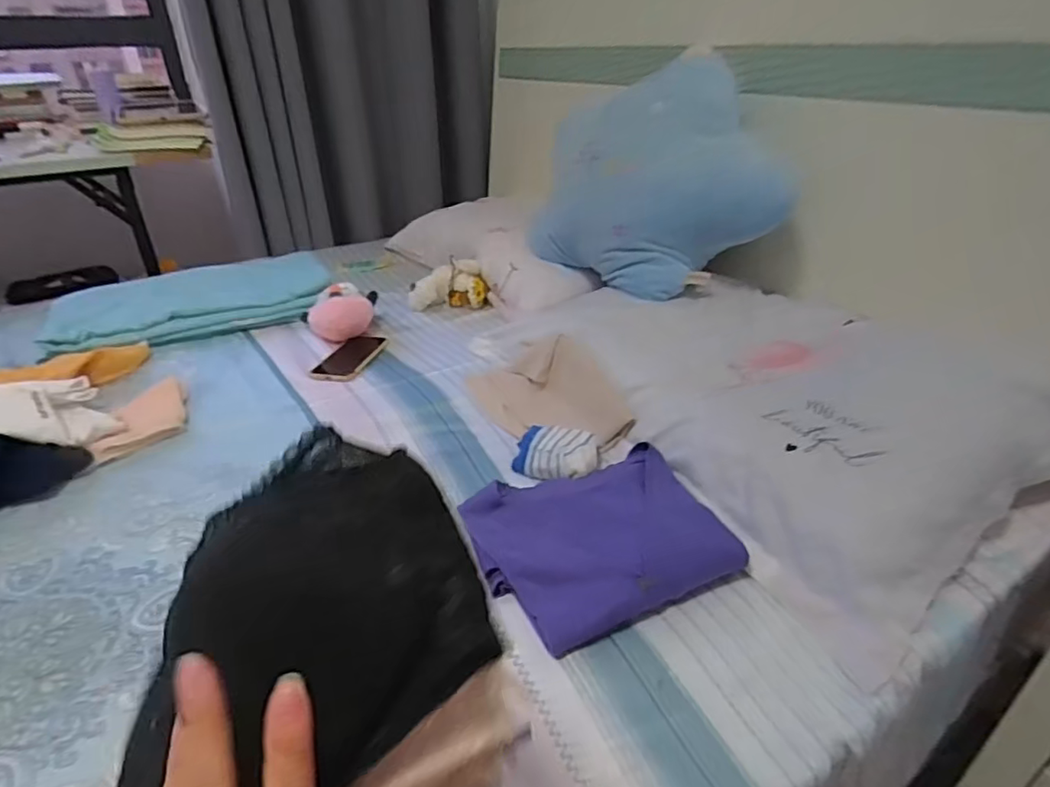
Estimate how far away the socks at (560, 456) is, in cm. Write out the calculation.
Edges: (512, 461), (598, 461)
Actual span across the view ≈ 10.8 cm
Span in the image = 598 - 512 = 86 px
Focal length ≈ 590 px
Depth = focal length · actual span / span in the image = 590 · 10.8 / 86 = 74.1 cm
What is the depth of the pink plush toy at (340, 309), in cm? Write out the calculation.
Edges: (301, 317), (373, 317)
Actual span across the view ≈ 13.1 cm
Span in the image = 373 - 301 = 72 px
Depth = focal length · actual span / span in the image = 590 · 13.1 / 72 = 107.3 cm
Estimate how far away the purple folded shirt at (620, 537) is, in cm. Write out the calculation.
Edges: (492, 594), (696, 497)
Actual span across the view ≈ 22.9 cm
Span in the image = √((696 - 492)² + (594 - 497)²) = 226 px
Depth = focal length · actual span / span in the image = 590 · 22.9 / 226 = 59.8 cm
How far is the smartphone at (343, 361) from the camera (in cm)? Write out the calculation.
Edges: (310, 375), (386, 339)
Actual span across the view ≈ 14.4 cm
Span in the image = √((386 - 310)² + (375 - 339)²) = 84 px
Depth = focal length · actual span / span in the image = 590 · 14.4 / 84 = 101.1 cm
